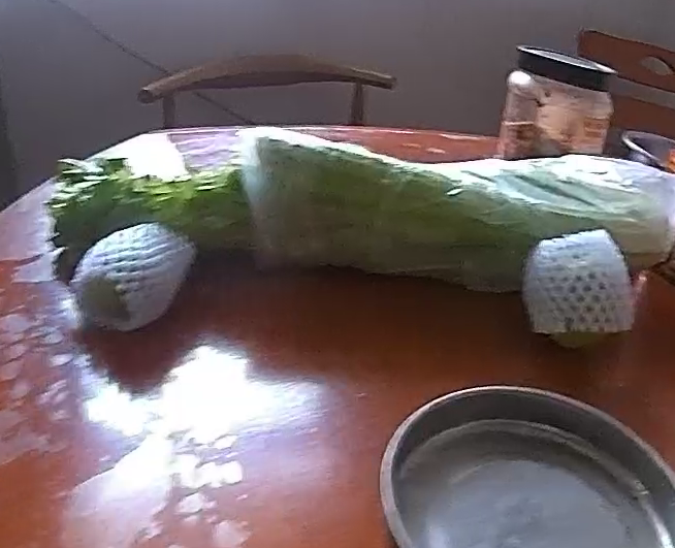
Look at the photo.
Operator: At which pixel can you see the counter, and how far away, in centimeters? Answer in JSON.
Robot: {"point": [51, 422], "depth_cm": 26.9}
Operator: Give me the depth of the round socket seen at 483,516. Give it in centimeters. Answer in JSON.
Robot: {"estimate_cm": null}
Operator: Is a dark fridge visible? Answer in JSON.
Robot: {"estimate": false}
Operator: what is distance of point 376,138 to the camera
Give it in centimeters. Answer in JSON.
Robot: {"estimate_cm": 68.1}
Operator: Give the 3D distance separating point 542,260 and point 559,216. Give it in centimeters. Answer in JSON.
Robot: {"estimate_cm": 4.2}
